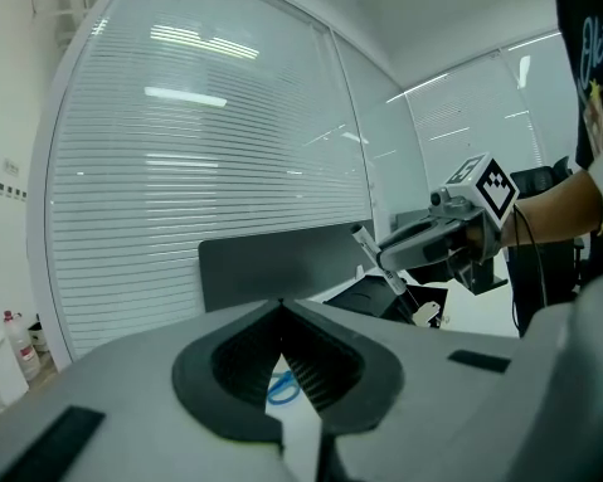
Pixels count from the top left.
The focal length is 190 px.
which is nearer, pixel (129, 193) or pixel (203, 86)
pixel (129, 193)
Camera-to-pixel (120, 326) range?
approximately 0.327 m
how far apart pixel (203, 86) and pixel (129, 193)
approximately 0.400 m
